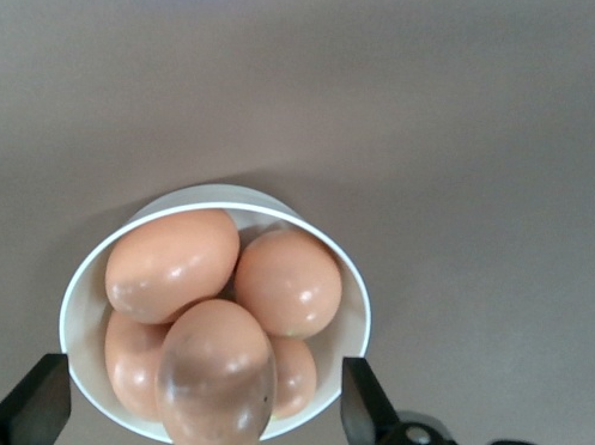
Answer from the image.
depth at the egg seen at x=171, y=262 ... 16.5 centimeters.
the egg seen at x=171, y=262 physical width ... 3.4 centimeters.
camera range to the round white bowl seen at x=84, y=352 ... 18.8 centimeters.
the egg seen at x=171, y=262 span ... 5.5 centimeters.
